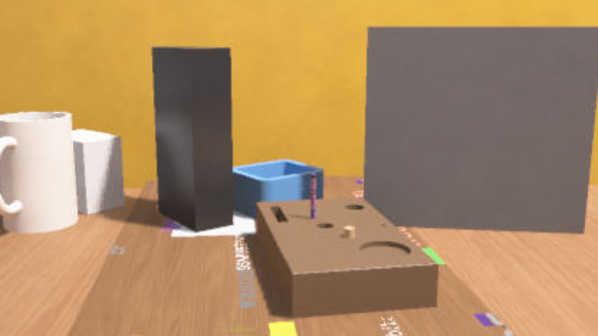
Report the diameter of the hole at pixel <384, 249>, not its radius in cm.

3.7 cm

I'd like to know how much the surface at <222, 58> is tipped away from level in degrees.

90°

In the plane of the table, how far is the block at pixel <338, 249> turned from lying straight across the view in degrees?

79°

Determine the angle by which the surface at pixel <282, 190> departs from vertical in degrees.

0°

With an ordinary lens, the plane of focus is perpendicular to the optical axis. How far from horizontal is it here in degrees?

78°

